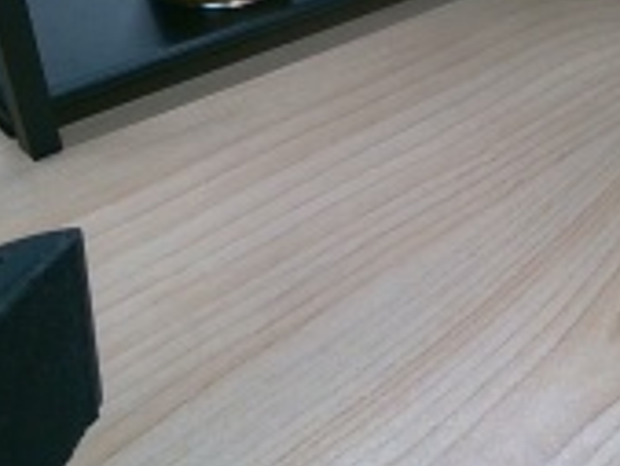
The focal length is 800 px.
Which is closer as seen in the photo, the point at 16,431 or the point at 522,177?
the point at 16,431

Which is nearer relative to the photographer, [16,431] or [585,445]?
[16,431]

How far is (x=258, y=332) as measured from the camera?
0.206 metres

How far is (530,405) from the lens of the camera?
18.8 cm

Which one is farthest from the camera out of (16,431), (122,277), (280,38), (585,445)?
(280,38)

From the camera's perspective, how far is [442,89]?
0.295 meters

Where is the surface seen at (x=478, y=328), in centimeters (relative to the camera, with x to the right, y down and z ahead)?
(4.4, 2.5, 20.6)

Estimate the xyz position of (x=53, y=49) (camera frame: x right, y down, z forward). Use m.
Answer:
(-0.092, -0.066, 0.294)

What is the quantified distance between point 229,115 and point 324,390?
0.123m

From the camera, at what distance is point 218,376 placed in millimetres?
196

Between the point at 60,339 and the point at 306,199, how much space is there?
0.531 ft

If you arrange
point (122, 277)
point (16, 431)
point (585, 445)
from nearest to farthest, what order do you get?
point (16, 431) < point (585, 445) < point (122, 277)

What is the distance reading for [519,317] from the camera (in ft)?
0.684

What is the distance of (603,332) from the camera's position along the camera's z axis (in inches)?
8.06

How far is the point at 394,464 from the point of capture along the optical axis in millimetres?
177

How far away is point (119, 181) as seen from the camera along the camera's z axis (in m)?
0.253

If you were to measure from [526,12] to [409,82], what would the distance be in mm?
85

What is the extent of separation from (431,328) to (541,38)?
17.3cm

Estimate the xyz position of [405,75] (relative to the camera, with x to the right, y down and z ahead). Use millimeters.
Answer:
(37, -60, 302)

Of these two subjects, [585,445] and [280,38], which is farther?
[280,38]

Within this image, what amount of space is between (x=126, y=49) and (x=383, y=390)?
0.556 ft

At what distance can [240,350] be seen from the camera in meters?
0.202

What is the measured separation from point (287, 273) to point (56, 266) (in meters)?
0.138
